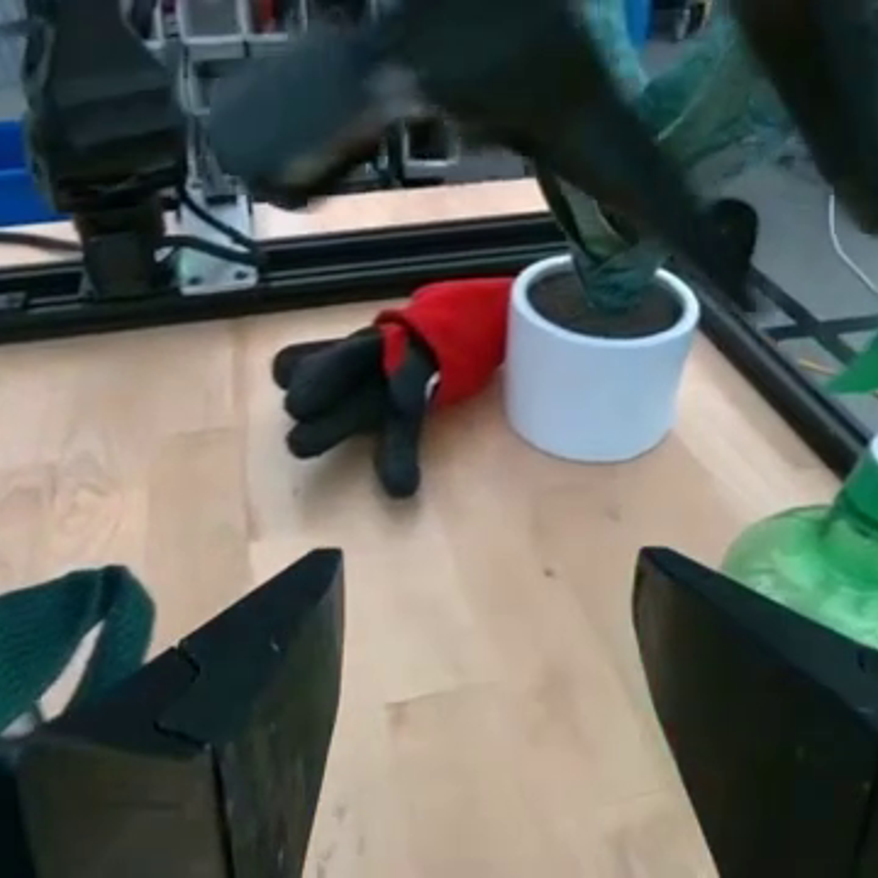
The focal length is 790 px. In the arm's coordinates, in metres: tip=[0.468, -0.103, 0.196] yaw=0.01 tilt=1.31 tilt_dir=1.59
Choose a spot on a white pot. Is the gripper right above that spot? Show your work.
White pot: at (603, 362)
Where the gripper would land: below the image
Error right in the image ≈ 0.078 m
Error up in the image ≈ 0.252 m
Image right, in the arm's axes = (cos(yaw), sin(yaw)) = (cos(0.01), sin(0.01)) = (1.000, 0.010)
Image up, in the arm's axes = (-sin(yaw), cos(yaw)) = (-0.010, 1.000)
Move = error right * image right + error up * image up = 0.078 * (1.000, 0.010) + 0.252 * (-0.010, 1.000) = (0.075, 0.253) m
New position = tip + move = (0.468, -0.103) + (0.075, 0.253) = (0.543, 0.150) m
Distance to move = sqrt(0.075^2 + 0.253^2) = 0.264 m
Lined up (within 0.02 m)? 0.264 >= 0.02, so no
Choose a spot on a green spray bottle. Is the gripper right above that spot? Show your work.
Green spray bottle: at (857, 574)
Where the gripper would land: below the image
Error right in the image ≈ 0.136 m
Error up in the image ≈ 0.112 m
Image right, in the arm's axes = (cos(yaw), sin(yaw)) = (cos(0.01), sin(0.01)) = (1.000, 0.010)
Image up, in the arm's axes = (-sin(yaw), cos(yaw)) = (-0.010, 1.000)
Move = error right * image right + error up * image up = 0.136 * (1.000, 0.010) + 0.112 * (-0.010, 1.000) = (0.135, 0.113) m
New position = tip + move = (0.468, -0.103) + (0.135, 0.113) = (0.603, 0.010) m
Distance to move = sqrt(0.135^2 + 0.113^2) = 0.176 m
Lined up (within 0.02 m)? 0.176 >= 0.02, so no
